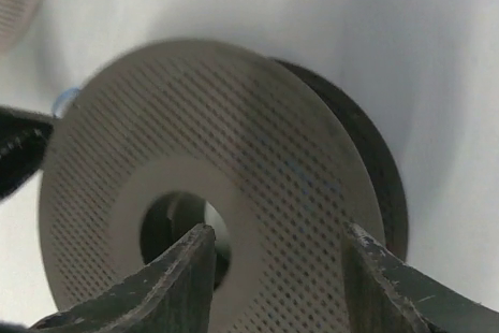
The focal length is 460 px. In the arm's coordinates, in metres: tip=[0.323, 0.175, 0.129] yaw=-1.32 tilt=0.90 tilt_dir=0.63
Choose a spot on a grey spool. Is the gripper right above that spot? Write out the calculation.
Grey spool: pixel (196, 122)
Spot straight below the gripper: (329, 212)
Error right in the picture ≈ -0.062 m
Error up in the picture ≈ 0.039 m
Picture right, in the arm's axes = (cos(yaw), sin(yaw)) = (cos(-1.32), sin(-1.32)) = (0.248, -0.969)
Picture up, in the arm's axes = (-sin(yaw), cos(yaw)) = (0.969, 0.248)
Move = error right × picture right + error up × picture up = -0.062 × (0.248, -0.969) + 0.039 × (0.969, 0.248) = (0.022, 0.070) m
Goal = tip + move = (0.323, 0.175) + (0.022, 0.070) = (0.345, 0.245) m
Length of the move = √(0.022² + 0.070²) = 0.073 m
Lined up (within 0.02 m)? 0.073 ≥ 0.02, so no
